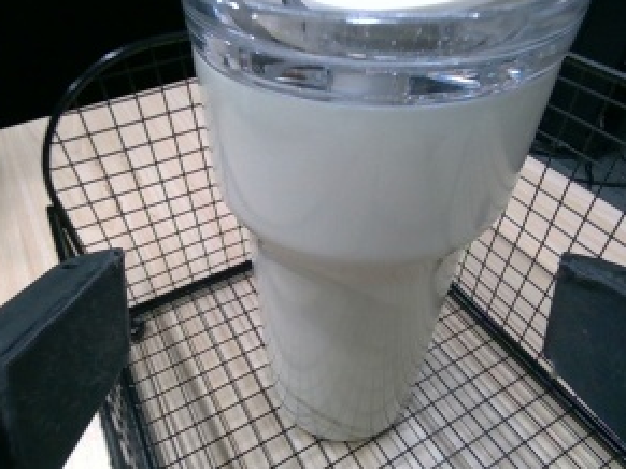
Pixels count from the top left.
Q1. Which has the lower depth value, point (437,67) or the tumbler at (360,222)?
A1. point (437,67)

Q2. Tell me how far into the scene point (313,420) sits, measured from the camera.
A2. 8.7 in

